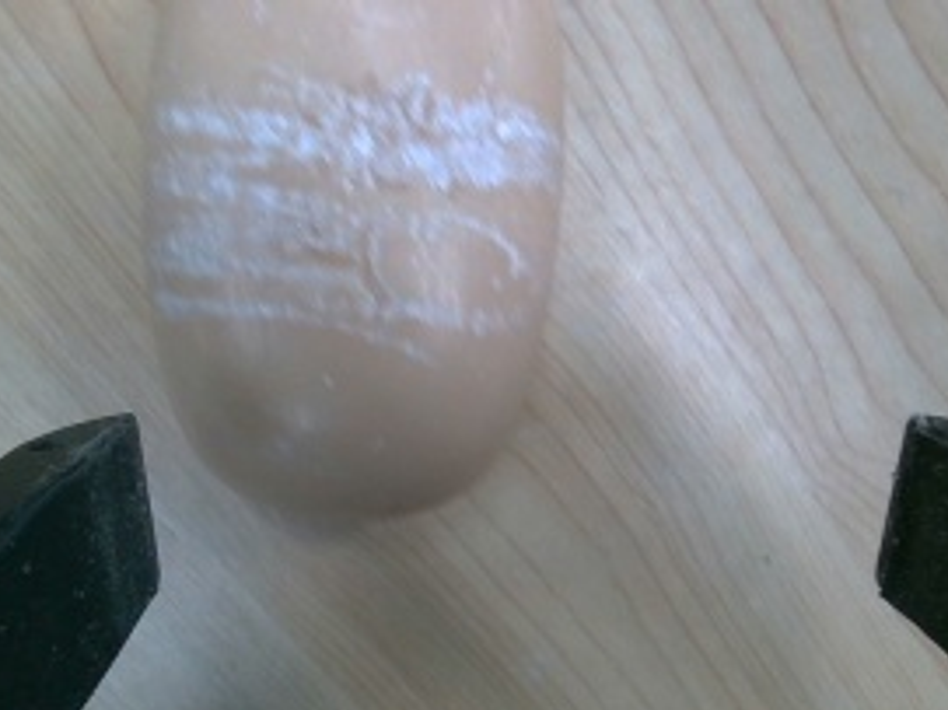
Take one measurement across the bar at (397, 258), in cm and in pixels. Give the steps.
Physical size ~ 5.5 cm
Endpoints: (148, 258), (554, 258)
Apparent size = 554 - 148 = 406 px
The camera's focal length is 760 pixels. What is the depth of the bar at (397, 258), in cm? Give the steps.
Depth = focal length * physical size / apparent size = 760 * 5.5 / 406 = 10.3 cm
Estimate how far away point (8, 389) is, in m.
0.126
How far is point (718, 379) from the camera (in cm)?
13.4
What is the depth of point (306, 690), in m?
0.139
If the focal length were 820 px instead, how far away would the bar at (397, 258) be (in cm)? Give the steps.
Depth = focal length * physical size / apparent size = 820 * 5.5 / 406 = 11.1 cm
